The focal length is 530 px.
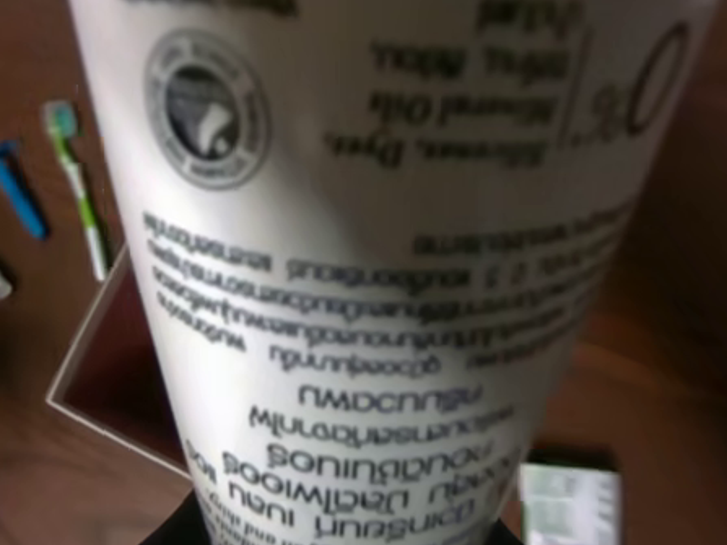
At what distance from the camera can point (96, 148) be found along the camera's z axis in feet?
1.55

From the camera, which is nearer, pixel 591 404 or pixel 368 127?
pixel 368 127

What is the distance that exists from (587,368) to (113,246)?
0.39m

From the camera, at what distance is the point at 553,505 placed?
1.079 feet

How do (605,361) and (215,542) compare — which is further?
(605,361)

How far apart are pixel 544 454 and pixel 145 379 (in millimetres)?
292

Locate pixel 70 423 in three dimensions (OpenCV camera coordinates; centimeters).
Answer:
(-22.9, 11.8, 39.8)

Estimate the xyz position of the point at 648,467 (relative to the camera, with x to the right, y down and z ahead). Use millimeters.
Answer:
(186, 128, 355)

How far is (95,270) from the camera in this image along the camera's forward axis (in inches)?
17.07

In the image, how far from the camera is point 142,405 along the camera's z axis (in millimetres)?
392

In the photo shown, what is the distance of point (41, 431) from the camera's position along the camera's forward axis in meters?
0.40

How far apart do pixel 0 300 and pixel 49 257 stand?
0.05m

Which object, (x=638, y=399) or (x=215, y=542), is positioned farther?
(x=638, y=399)

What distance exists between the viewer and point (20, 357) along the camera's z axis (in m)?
0.42

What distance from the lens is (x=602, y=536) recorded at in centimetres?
32.3

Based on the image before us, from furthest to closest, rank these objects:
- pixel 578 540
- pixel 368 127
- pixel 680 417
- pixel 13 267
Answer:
pixel 13 267, pixel 680 417, pixel 578 540, pixel 368 127

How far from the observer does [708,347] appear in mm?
375

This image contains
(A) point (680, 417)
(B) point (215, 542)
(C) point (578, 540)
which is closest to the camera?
(B) point (215, 542)

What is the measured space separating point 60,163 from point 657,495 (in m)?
0.54

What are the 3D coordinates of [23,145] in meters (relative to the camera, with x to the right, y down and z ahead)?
(-0.324, -0.121, 0.481)

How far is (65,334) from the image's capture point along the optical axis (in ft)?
1.38

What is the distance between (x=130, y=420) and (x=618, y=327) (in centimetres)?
36.2

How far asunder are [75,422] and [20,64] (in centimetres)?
36.9
